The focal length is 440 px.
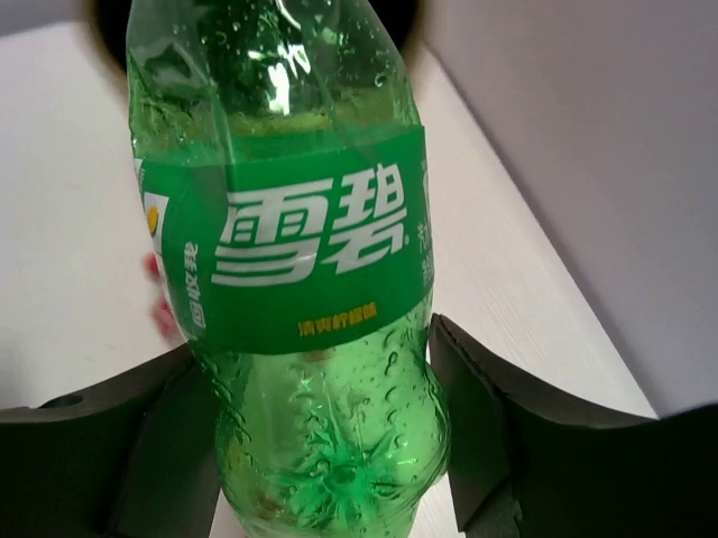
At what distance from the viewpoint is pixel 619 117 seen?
1.269ft

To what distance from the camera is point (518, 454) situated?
7.2 centimetres

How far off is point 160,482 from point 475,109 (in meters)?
0.606

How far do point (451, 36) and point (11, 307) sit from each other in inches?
24.35

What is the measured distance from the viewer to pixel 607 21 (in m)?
0.366

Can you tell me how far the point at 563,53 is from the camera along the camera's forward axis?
0.420m

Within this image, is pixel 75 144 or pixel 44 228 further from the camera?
pixel 75 144

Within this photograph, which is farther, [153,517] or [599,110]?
[599,110]

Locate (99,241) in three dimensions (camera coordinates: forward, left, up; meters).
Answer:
(0.487, 0.291, 0.038)

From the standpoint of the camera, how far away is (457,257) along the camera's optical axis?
0.511 m

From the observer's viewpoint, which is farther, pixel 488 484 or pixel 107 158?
pixel 107 158

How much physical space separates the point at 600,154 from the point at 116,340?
0.520 metres

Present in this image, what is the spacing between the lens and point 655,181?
14.78 inches

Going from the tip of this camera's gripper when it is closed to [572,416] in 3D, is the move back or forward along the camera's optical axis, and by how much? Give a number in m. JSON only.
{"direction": "back", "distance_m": 0.081}

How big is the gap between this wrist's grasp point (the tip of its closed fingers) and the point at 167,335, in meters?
0.363

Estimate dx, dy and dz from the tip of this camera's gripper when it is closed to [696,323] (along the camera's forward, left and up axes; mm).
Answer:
(238, -307, -26)

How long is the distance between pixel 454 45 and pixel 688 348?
45.5 cm

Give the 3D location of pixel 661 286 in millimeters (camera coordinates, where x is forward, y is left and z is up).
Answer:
(408, -284, -10)

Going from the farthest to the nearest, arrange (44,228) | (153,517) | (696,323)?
(44,228) > (696,323) > (153,517)

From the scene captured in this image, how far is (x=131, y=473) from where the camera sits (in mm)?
72

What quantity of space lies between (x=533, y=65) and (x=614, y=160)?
0.140m

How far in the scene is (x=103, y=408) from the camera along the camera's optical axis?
0.070 meters

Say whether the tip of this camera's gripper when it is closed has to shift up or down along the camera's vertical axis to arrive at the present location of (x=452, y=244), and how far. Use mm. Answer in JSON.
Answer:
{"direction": "up", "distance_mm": 53}

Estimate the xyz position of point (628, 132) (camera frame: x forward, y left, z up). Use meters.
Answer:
(0.384, -0.238, 0.126)

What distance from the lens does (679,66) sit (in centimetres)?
32.4

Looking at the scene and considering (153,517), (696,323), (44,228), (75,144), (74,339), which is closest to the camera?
(153,517)

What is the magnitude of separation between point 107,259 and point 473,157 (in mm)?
453
